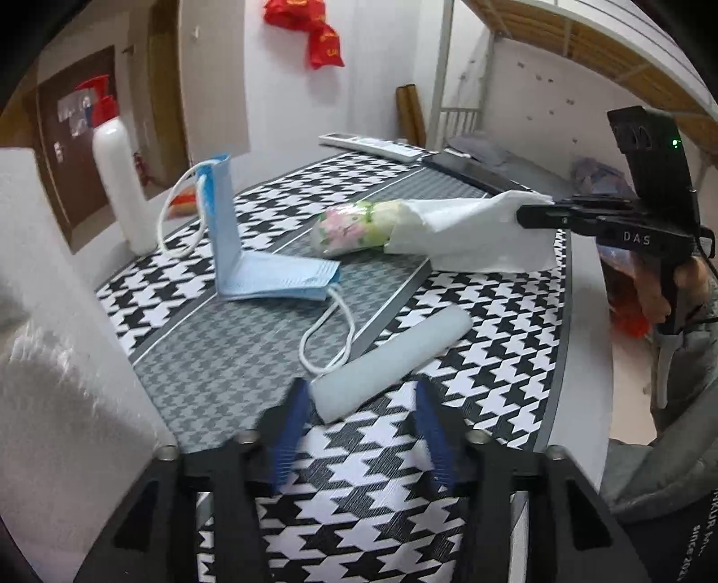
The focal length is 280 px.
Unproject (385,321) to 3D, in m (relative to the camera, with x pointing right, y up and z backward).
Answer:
(0.015, -0.006, -0.175)

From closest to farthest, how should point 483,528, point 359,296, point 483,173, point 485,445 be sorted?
point 483,528, point 485,445, point 359,296, point 483,173

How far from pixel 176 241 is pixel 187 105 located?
5.901ft

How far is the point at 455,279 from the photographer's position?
206mm

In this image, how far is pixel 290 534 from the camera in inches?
3.60

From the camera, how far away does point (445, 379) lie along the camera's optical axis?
0.490 ft

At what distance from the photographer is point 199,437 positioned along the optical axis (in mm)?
117

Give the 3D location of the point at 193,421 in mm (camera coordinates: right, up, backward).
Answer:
(-91, -60, -122)

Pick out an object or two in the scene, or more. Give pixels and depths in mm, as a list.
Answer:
- mask (274, 274): 179 mm
- foam roll (391, 359): 143 mm

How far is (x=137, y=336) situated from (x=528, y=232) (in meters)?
0.307

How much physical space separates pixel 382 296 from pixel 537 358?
119 millimetres

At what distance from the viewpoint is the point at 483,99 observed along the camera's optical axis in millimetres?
1522

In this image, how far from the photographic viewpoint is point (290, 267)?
0.598 ft

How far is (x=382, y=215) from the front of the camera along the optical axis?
19.4 centimetres

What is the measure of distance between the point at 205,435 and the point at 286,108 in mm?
1495

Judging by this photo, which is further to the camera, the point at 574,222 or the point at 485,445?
the point at 574,222

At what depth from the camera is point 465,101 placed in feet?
5.260

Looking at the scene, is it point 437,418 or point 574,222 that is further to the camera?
point 574,222
